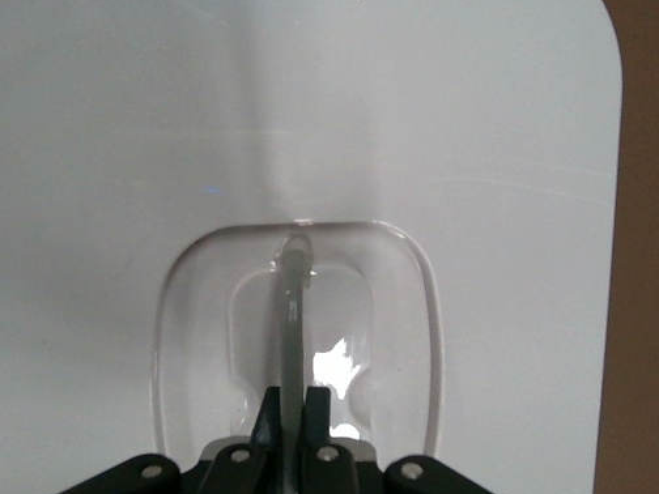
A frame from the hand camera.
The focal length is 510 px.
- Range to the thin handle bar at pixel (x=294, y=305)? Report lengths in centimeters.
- 15.4 centimeters
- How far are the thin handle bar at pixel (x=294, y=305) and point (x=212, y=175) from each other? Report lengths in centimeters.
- 4.6 centimeters
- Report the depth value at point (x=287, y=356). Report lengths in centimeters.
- 15.3 centimeters
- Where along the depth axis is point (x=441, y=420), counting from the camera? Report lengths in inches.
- 6.8 inches
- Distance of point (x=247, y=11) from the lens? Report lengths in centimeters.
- 15.0 centimeters
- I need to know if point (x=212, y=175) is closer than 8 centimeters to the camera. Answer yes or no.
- no
